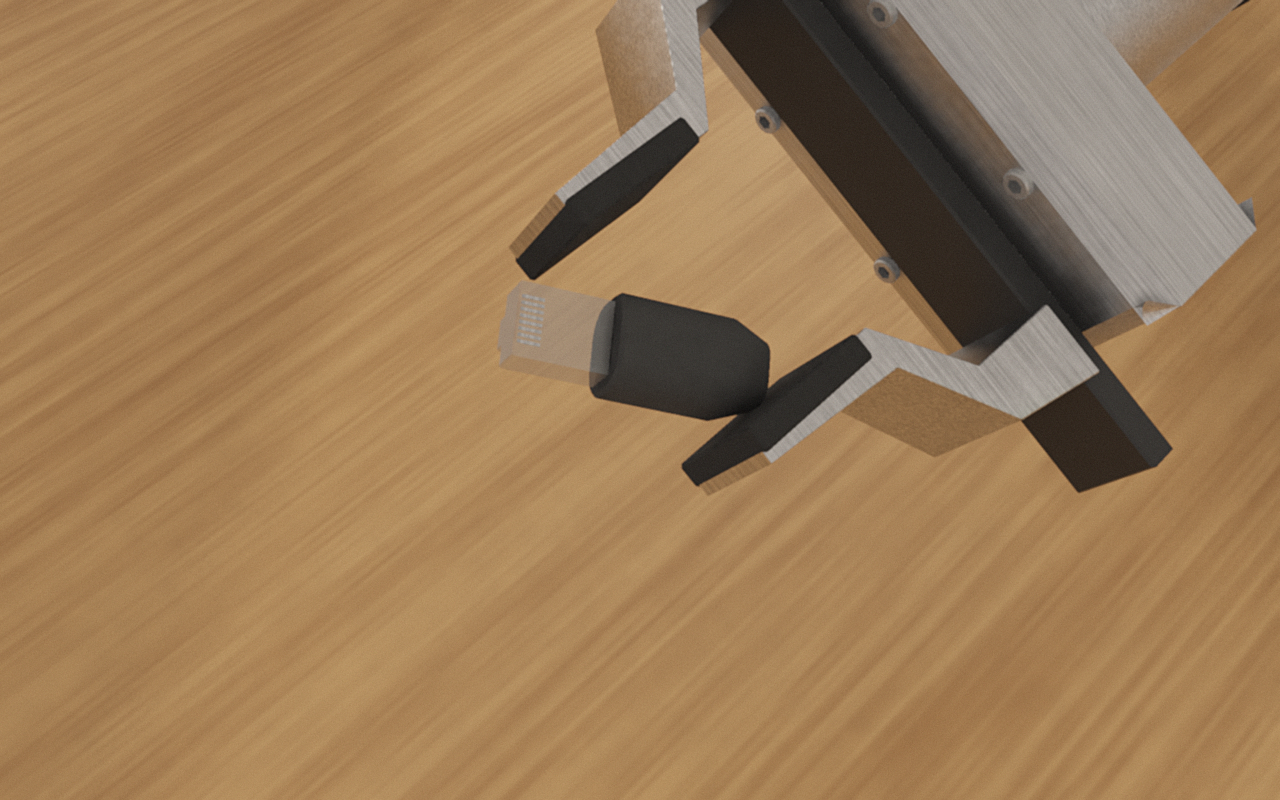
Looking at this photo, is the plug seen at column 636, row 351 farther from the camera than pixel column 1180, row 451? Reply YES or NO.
NO.
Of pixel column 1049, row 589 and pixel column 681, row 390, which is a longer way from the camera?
Pixel column 1049, row 589.
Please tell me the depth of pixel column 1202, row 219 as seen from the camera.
Roughly 0.254 metres.
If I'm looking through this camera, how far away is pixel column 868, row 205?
Roughly 0.271 metres.
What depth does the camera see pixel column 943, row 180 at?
Roughly 0.258 metres.
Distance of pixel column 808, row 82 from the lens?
Roughly 0.263 metres.
